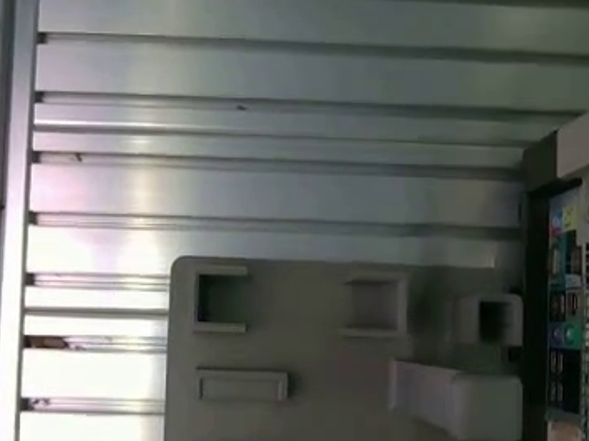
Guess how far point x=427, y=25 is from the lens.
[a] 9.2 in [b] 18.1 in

[b]

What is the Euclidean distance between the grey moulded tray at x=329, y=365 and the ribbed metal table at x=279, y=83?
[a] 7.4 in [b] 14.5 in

[a]

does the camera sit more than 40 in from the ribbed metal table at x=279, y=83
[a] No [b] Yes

[a]

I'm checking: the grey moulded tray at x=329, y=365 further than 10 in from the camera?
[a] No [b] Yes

[b]

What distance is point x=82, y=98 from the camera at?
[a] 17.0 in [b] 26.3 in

[a]

